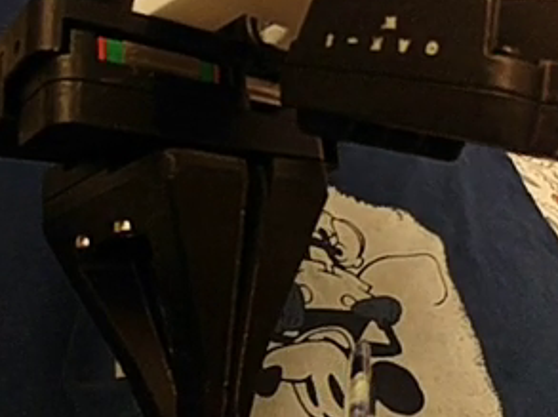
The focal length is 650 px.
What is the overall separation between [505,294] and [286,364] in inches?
6.09

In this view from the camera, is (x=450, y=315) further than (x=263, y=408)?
Yes

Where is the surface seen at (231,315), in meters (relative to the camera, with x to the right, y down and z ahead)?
(-0.010, 0.023, 0.140)

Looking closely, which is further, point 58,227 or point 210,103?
point 58,227

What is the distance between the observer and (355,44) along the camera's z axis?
0.10 metres

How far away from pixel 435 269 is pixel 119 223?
0.704 feet

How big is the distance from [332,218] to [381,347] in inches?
3.07

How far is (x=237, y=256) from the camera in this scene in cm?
13.8

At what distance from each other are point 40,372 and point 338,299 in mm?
131

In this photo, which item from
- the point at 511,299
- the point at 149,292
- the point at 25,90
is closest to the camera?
the point at 25,90

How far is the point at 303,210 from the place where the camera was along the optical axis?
0.496 ft

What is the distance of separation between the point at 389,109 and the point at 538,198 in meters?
0.40

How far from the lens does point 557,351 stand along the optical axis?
0.31m

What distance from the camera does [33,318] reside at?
0.667 ft

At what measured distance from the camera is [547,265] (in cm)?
37.6

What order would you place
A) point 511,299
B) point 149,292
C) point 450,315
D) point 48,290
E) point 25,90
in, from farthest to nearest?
point 511,299
point 450,315
point 48,290
point 149,292
point 25,90

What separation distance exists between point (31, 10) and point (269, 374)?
156 mm

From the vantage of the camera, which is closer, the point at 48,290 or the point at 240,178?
the point at 240,178

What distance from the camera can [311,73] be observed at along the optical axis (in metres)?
0.10

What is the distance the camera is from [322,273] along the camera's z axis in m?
0.28

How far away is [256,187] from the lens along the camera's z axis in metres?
0.14

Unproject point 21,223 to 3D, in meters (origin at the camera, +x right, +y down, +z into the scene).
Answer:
(-0.096, 0.006, 0.231)

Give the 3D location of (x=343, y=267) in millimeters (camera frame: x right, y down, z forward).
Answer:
(29, 27, 293)
